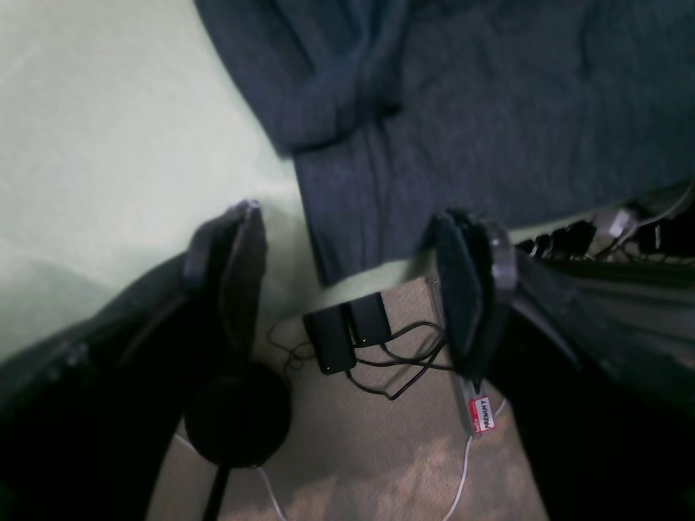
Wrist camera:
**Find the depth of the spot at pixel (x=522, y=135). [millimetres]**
124 millimetres

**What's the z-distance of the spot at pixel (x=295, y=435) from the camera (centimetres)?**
83.3 centimetres

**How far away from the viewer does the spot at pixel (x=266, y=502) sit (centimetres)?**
82.9 centimetres

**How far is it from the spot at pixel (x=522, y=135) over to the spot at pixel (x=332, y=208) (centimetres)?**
6.5 centimetres

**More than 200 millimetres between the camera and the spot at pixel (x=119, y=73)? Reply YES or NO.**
NO

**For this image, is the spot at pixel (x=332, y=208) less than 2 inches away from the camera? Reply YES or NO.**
NO

